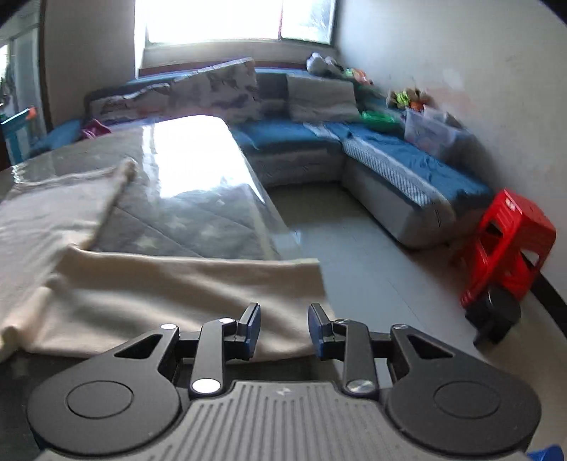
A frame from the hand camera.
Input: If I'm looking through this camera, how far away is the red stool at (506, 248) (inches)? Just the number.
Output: 31.7
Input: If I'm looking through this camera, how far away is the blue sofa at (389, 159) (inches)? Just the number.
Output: 52.0
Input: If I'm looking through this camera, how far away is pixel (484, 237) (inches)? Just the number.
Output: 41.4
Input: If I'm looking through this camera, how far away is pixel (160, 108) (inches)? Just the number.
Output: 58.3
